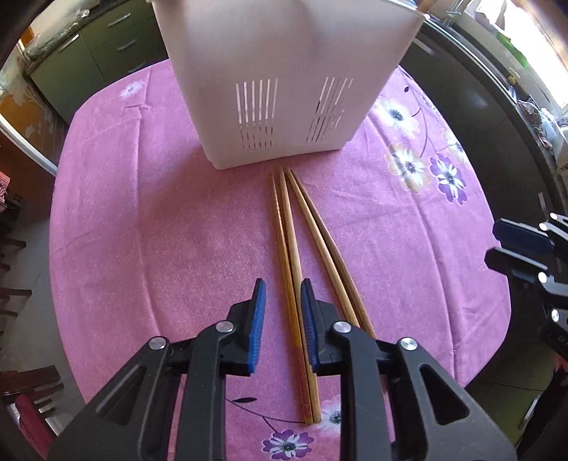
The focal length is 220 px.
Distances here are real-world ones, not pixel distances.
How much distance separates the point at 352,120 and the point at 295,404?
0.244 m

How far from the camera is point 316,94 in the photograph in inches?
4.68

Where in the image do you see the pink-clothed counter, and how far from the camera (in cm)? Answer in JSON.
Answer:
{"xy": [142, 231], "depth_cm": 16.9}

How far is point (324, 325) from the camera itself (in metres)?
0.082

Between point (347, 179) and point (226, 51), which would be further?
point (347, 179)

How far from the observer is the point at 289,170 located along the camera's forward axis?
0.190 metres

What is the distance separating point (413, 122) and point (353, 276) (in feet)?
0.763

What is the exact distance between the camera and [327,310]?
91 millimetres

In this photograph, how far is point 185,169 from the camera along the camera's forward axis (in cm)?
18.7

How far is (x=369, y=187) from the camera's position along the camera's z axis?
0.198 m

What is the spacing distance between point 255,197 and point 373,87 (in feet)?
0.429

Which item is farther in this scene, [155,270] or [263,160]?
[263,160]

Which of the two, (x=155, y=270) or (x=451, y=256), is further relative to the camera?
(x=451, y=256)

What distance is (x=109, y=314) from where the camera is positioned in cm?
14.6

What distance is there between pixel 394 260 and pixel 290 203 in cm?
11.0

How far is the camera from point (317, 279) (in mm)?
173

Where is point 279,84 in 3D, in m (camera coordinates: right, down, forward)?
(-0.001, -0.086, 0.105)

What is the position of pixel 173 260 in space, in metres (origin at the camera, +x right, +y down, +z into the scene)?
(-0.091, 0.023, 0.166)
